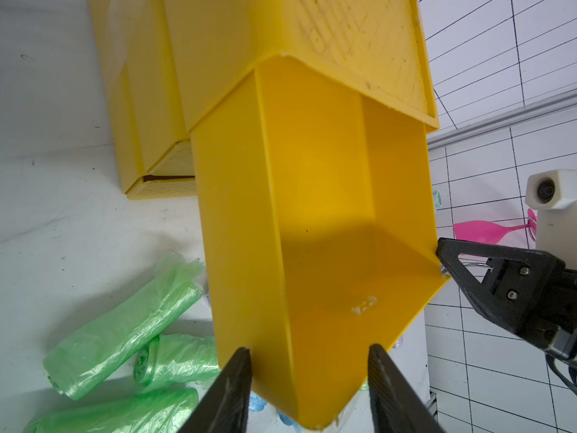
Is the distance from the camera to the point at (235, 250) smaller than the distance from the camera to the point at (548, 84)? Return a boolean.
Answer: True
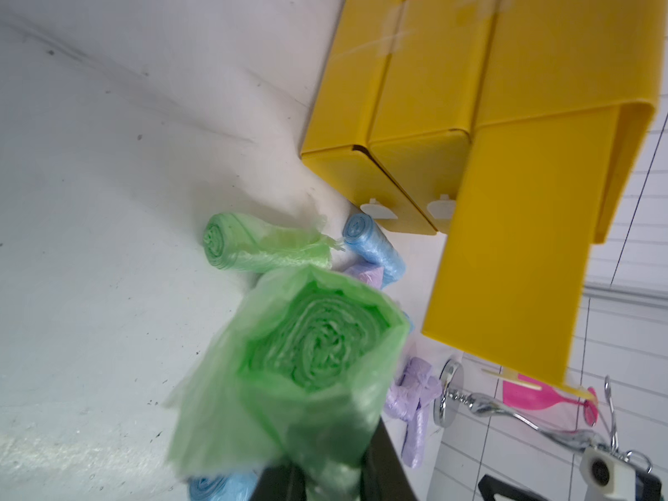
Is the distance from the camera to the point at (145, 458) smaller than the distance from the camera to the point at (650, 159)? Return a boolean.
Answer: True
